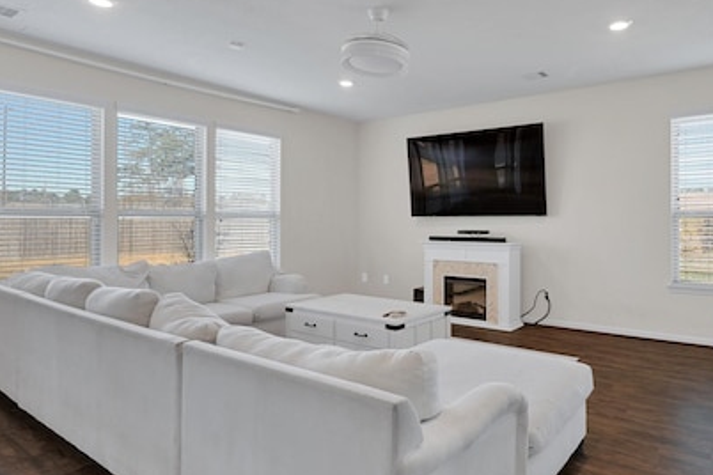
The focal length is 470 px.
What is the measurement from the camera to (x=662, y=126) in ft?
13.6

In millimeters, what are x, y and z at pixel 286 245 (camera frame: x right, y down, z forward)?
(-808, 82, 6029)

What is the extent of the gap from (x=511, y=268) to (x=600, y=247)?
96 cm

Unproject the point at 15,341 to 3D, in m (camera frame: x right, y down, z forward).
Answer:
(-2.03, 0.62, 3.23)

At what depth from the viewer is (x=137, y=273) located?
14.2ft

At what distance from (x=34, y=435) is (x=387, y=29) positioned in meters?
3.31

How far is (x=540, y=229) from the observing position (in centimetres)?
511

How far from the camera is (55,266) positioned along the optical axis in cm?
414

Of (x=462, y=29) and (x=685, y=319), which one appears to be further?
(x=685, y=319)

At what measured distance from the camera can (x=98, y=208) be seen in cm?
449

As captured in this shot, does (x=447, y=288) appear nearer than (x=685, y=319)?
No

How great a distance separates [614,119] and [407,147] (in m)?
2.65

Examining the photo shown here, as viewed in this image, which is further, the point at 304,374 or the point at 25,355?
the point at 25,355

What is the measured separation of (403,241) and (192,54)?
3.46 metres

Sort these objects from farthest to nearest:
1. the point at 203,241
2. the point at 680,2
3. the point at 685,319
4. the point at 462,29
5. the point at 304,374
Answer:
the point at 203,241 > the point at 685,319 > the point at 462,29 > the point at 680,2 > the point at 304,374

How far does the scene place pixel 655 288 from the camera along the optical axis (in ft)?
14.0

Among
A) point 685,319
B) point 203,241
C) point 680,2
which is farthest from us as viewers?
point 203,241

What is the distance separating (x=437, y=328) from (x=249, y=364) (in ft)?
7.61

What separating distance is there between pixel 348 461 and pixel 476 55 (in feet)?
11.4

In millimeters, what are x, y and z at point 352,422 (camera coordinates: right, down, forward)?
(2, 494, 1305)

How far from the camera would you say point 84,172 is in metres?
4.42

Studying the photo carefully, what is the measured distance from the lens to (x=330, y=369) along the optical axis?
60.1 inches

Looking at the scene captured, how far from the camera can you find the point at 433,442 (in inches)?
53.6
